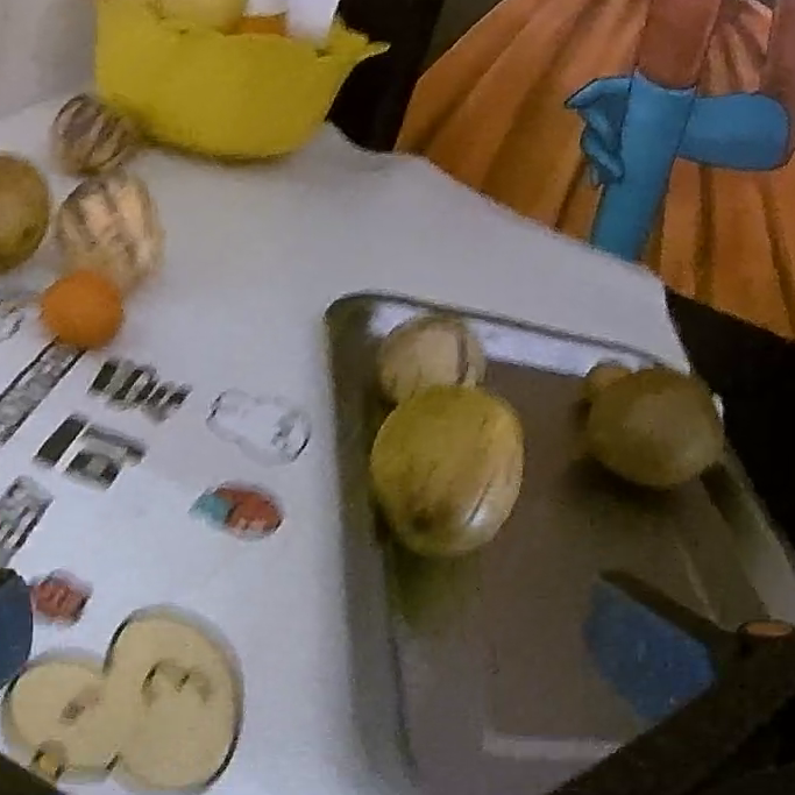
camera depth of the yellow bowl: 0.52 meters
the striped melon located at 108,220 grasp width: 0.05 meters
